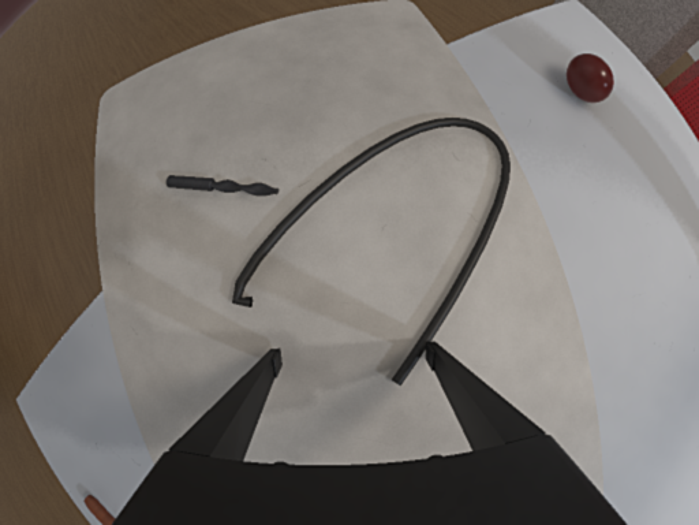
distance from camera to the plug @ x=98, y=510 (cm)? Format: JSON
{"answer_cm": 12}

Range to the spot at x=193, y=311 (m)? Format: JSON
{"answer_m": 0.16}

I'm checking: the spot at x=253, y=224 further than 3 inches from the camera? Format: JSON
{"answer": true}

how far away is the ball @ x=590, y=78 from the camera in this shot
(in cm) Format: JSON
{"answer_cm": 16}

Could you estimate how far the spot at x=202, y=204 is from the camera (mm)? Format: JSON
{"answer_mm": 167}

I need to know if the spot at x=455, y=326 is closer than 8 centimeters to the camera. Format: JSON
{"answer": false}

